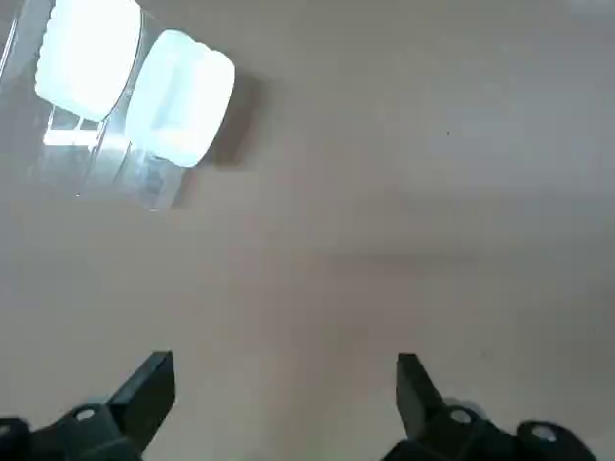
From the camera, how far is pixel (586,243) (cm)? Its depth is about 63.7 centimeters.
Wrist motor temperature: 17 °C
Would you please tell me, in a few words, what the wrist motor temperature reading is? It is 17 °C
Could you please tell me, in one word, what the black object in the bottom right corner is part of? Gripper
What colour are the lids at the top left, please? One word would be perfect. White
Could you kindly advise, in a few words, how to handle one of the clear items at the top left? Grip the sides gently
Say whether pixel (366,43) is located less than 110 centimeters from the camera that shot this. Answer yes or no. Yes
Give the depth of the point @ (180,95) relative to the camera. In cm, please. It's roughly 48.2 centimeters from the lens.
